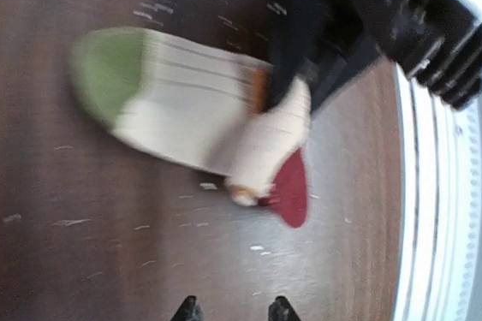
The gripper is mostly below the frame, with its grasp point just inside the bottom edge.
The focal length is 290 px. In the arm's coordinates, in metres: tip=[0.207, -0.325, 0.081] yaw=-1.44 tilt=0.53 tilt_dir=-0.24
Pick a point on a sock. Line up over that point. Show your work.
Sock: at (191, 109)
Going straight down, the gripper lands at: (208, 253)
Gap right in the image: about -0.012 m
Gap up in the image: about 0.087 m
Image right, in the arm's axes = (cos(yaw), sin(yaw)) = (cos(-1.44), sin(-1.44)) = (0.130, -0.991)
Image up, in the arm's axes = (-sin(yaw), cos(yaw)) = (0.991, 0.130)
Move = gap right * image right + gap up * image up = -0.012 * (0.130, -0.991) + 0.087 * (0.991, 0.130) = (0.085, 0.023) m
New position = tip + move = (0.207, -0.325) + (0.085, 0.023) = (0.292, -0.302) m
Length of the move = sqrt(0.085^2 + 0.023^2) = 0.088 m
Lined up already (within 0.02 m)? 0.088 >= 0.02, so no
